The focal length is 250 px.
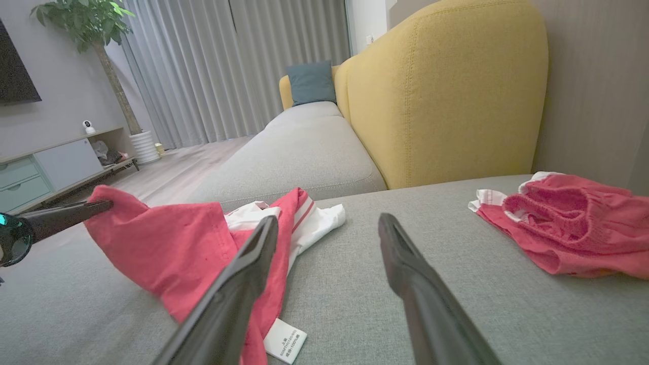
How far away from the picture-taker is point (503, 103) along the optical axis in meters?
0.48

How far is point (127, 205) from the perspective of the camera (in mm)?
284

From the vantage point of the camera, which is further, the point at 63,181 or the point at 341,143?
the point at 63,181

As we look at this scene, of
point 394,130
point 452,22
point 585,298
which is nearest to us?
point 585,298

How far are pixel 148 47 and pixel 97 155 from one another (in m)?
1.82

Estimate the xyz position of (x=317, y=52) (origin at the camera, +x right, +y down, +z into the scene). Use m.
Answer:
(-0.103, -2.005, 3.302)

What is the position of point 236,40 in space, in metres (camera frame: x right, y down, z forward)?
(-1.157, -2.138, 3.223)

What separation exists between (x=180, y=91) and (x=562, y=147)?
419.0 cm

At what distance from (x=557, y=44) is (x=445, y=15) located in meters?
0.23

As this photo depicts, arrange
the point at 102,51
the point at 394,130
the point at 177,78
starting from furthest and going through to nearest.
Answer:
1. the point at 177,78
2. the point at 102,51
3. the point at 394,130

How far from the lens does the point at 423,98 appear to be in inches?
19.13

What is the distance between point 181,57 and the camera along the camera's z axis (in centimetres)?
329.3

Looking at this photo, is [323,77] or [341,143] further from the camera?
[323,77]

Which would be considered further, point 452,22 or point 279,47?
point 279,47

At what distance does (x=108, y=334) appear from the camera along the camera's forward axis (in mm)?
240

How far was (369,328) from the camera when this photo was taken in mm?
203

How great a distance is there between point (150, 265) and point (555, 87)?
741 mm

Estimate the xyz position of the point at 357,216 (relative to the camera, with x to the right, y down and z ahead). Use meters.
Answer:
(0.047, 0.020, 0.364)

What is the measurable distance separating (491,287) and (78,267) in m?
0.55

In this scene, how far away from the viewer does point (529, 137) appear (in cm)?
51.5

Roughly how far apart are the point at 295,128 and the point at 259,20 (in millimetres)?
2829

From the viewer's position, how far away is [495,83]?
463mm

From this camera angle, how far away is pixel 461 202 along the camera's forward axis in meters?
0.36
